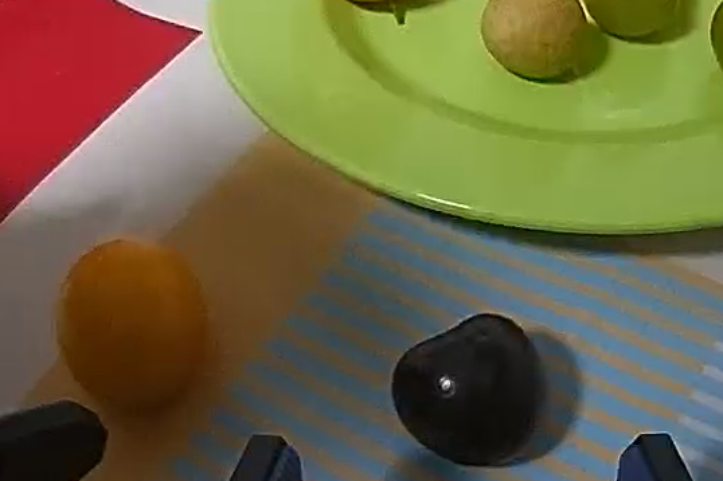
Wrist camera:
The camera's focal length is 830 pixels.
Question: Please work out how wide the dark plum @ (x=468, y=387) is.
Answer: Somewhere near 2.7 centimetres.

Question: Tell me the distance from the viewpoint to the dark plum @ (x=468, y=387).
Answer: It's roughly 14.1 centimetres from the lens.

